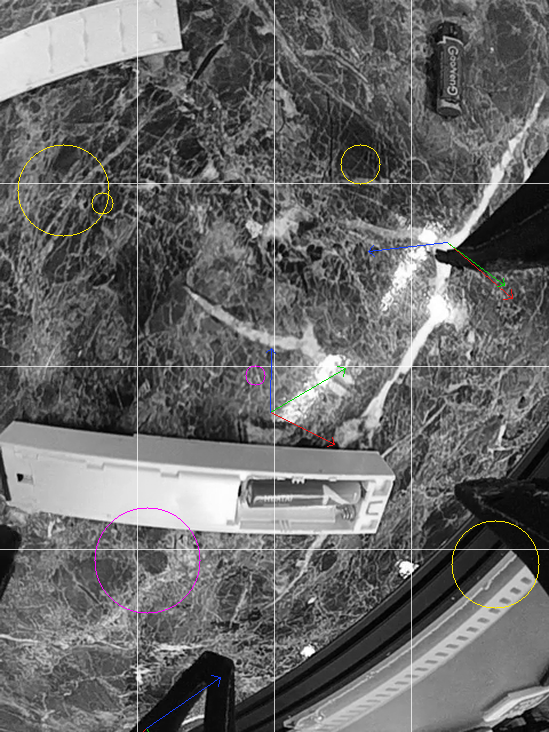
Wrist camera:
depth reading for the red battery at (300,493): 13.4 centimeters
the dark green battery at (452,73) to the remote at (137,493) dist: 19.3 centimeters
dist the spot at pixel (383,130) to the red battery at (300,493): 13.5 centimeters
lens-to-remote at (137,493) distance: 12.7 centimeters
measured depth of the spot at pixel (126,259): 12.4 centimeters
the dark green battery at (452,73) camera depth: 10.6 centimeters
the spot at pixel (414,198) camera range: 13.0 centimeters
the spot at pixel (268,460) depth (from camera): 14.0 centimeters
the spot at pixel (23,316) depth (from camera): 12.4 centimeters
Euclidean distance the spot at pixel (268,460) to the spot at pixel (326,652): 17.0 centimeters
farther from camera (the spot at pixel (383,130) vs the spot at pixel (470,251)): The spot at pixel (383,130)
